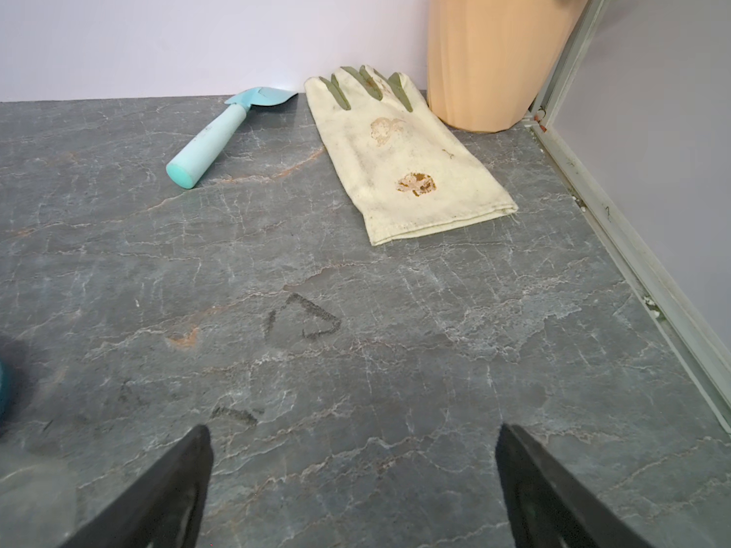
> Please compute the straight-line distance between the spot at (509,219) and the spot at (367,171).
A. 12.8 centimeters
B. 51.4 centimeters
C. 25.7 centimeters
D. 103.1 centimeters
A
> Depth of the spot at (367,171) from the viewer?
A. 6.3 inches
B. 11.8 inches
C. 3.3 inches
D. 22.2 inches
B
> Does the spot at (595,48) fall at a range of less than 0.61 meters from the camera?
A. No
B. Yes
B
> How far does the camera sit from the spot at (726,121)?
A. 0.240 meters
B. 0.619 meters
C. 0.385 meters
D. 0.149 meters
A
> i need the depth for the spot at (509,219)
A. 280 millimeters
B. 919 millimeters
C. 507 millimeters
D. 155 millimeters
A
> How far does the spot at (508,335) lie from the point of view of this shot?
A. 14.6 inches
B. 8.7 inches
B
